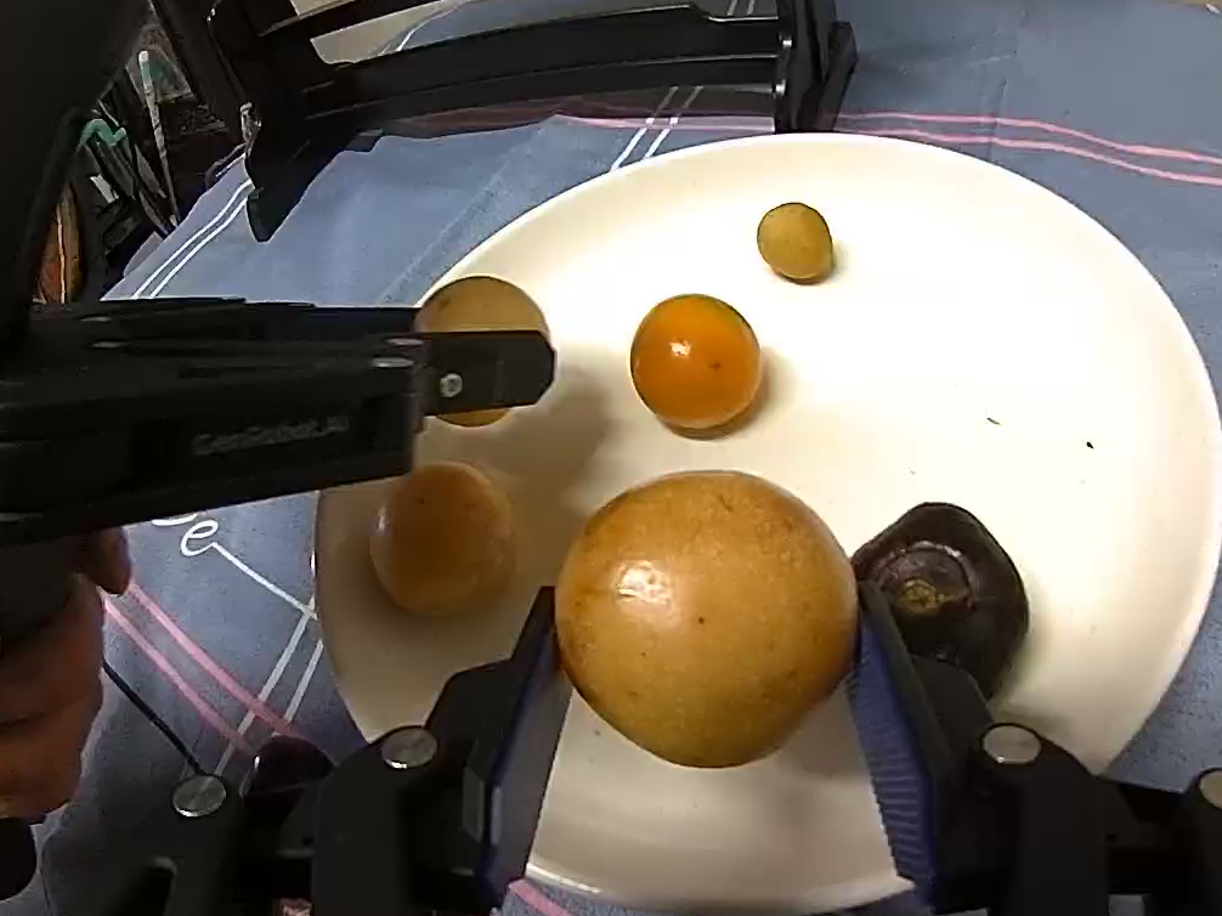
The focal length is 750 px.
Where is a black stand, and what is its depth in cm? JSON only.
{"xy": [307, 107], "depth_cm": 41.0}
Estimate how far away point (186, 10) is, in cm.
101.9
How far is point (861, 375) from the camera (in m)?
0.226
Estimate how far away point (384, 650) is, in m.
0.178
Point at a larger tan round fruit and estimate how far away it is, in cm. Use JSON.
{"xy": [706, 600], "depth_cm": 9.6}
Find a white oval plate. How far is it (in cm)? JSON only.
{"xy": [989, 354], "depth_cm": 21.9}
